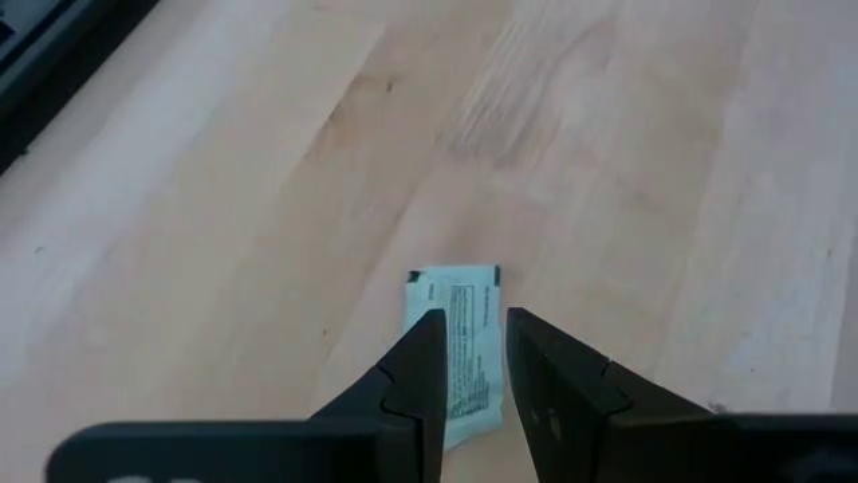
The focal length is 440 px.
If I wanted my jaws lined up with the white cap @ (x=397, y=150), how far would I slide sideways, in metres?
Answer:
No white cap in view
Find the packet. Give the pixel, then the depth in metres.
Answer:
(x=456, y=307), 0.133m
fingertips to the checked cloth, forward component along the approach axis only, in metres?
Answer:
No checked cloth in this image
